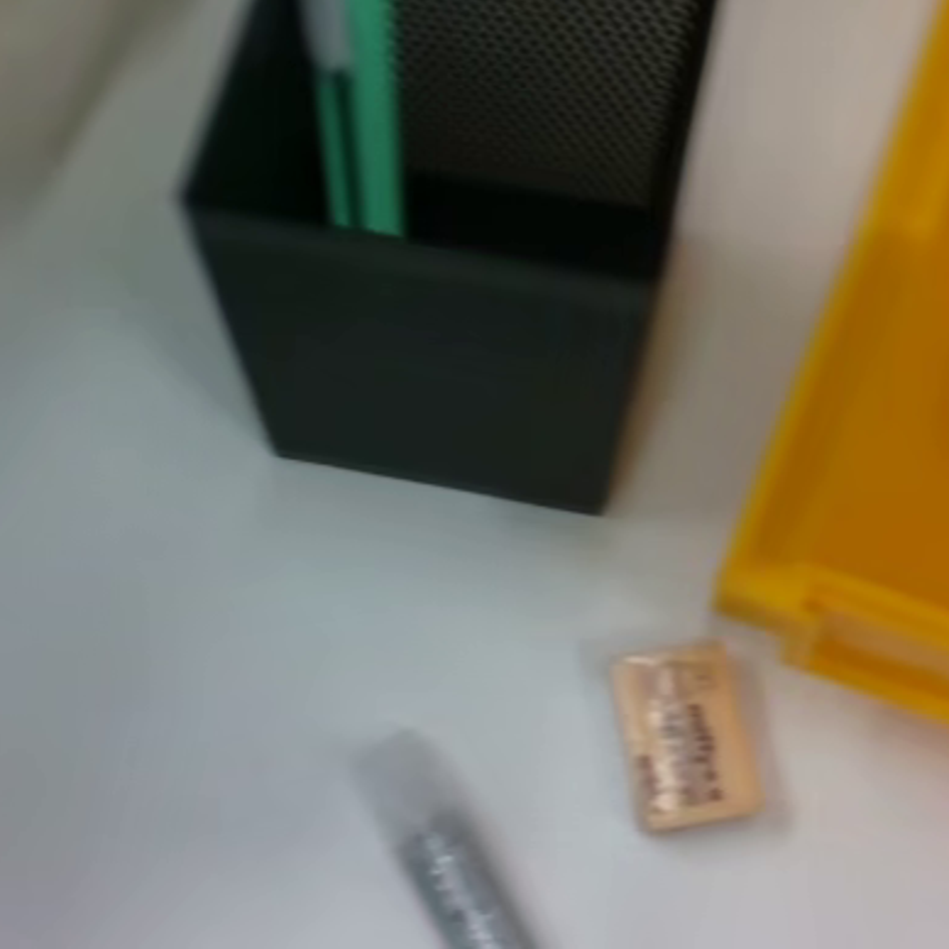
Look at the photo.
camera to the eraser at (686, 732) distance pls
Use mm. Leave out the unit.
273
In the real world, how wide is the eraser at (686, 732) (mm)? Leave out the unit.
22
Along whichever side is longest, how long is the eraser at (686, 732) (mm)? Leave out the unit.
31
